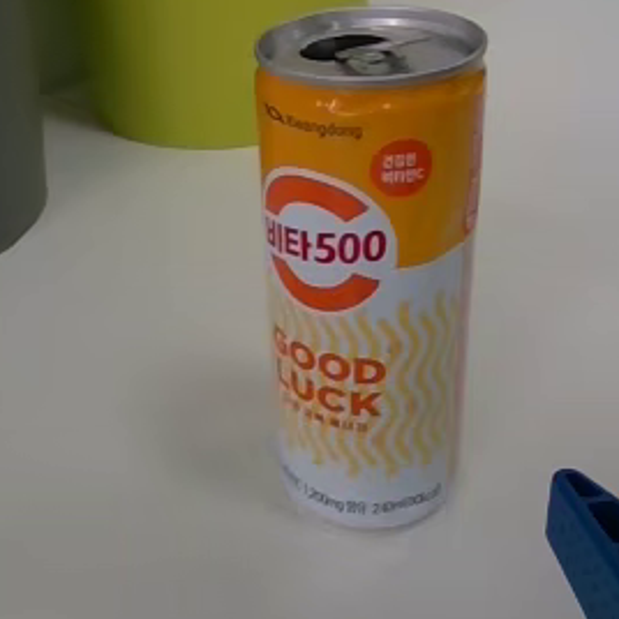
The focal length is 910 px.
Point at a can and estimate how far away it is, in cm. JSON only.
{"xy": [368, 264], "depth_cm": 20.6}
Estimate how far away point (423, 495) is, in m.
0.25
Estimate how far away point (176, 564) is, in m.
0.25
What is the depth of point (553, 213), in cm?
39.9
